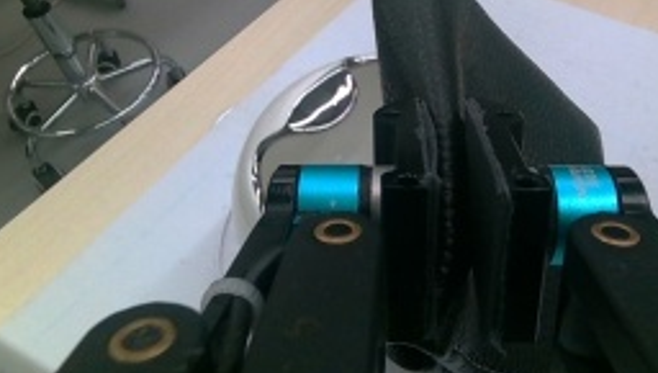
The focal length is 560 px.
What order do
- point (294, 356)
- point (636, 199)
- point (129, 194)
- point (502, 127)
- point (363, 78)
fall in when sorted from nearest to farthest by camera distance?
point (294, 356) < point (636, 199) < point (502, 127) < point (363, 78) < point (129, 194)

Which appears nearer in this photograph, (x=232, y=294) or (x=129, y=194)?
(x=232, y=294)

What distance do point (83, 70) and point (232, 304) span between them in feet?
4.136

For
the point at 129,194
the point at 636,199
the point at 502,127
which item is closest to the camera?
the point at 636,199

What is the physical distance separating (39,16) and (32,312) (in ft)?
3.002

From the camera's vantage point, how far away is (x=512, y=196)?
0.078 metres

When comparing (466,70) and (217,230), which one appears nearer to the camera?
(466,70)

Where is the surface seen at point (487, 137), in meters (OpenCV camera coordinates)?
(0.028, -0.008, 0.095)

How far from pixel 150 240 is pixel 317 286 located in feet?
1.006

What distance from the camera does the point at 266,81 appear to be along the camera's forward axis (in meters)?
0.444

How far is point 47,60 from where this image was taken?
135.6 cm

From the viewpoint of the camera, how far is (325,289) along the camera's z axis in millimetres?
65

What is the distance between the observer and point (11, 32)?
1575 mm

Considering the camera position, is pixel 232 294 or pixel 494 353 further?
pixel 494 353

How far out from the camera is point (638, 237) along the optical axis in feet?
0.225

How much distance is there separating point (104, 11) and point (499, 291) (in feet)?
5.564

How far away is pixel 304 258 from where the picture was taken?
0.231ft

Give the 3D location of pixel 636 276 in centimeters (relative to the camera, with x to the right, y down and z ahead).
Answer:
(3.5, 1.0, 6.1)

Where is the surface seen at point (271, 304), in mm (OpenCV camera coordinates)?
(-6, 13, 63)

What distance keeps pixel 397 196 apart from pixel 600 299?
0.107ft

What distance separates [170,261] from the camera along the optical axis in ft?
1.122

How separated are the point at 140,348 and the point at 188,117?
387 mm

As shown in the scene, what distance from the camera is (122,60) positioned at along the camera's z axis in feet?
4.438
